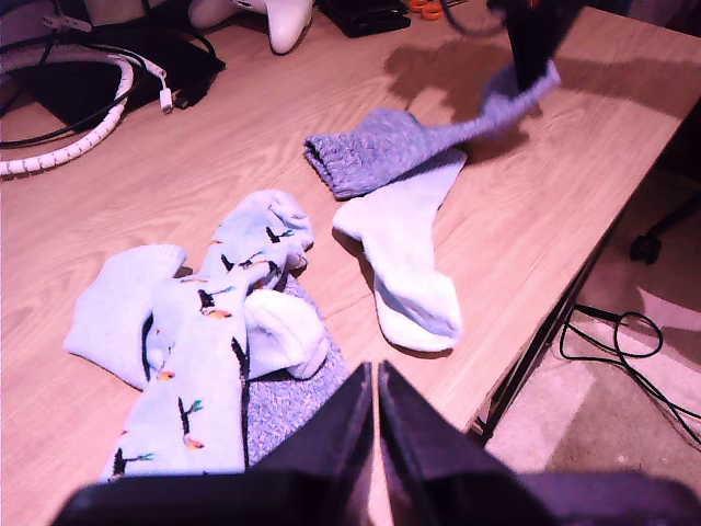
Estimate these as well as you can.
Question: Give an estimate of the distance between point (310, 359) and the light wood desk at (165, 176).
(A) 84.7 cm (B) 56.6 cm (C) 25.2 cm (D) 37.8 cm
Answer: (C)

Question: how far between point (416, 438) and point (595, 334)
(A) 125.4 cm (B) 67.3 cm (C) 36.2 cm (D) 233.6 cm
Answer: (A)

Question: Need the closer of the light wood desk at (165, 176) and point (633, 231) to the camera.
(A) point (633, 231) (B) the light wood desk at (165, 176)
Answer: (B)

